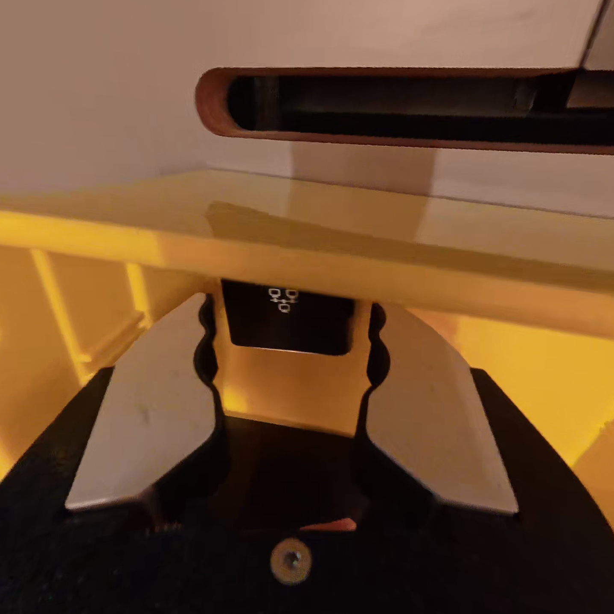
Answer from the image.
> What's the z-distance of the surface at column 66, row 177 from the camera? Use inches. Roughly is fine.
Around 6 in.
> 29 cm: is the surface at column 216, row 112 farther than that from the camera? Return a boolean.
false
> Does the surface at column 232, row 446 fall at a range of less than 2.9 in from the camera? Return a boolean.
false
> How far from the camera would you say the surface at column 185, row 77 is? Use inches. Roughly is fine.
I'd say 5 in.
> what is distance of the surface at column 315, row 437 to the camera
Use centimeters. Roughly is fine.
That's 19 cm.
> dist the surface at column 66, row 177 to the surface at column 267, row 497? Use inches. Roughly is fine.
About 7 in, straight-line.
